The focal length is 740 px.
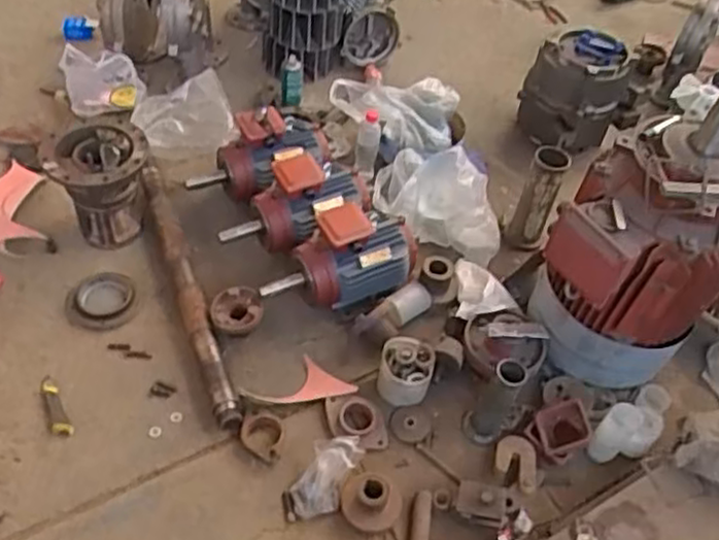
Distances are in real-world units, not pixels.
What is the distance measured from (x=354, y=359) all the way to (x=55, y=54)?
1.360 meters

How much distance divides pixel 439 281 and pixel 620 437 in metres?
0.542

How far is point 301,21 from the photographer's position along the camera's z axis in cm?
220.9

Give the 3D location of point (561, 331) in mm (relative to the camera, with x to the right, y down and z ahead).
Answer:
(446, 135, 1621)

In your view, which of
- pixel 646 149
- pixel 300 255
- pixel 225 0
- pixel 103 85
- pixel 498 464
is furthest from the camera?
pixel 225 0

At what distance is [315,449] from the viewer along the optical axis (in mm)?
1452

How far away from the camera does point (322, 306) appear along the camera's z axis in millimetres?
1719

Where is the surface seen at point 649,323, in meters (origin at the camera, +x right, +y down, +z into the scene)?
(0.594, 0.109, 1.509)

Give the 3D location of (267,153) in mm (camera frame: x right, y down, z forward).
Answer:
(-227, -288, 1812)

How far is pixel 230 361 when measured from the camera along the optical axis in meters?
1.583

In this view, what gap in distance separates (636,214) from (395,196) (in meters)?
0.708

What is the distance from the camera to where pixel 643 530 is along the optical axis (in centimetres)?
140.4

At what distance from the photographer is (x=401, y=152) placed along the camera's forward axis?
6.429ft

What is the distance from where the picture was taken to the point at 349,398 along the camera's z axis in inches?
61.46

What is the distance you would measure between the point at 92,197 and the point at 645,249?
1.164 metres

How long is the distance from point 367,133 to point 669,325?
938mm

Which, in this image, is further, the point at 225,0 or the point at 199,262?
the point at 225,0

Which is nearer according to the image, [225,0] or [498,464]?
[498,464]

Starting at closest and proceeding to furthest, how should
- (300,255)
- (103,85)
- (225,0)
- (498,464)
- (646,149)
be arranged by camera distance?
(646,149)
(498,464)
(300,255)
(103,85)
(225,0)

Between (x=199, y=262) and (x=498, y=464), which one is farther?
(x=199, y=262)

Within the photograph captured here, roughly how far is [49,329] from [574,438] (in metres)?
1.164

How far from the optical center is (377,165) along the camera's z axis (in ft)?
6.602

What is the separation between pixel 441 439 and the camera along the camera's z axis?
1.600 meters
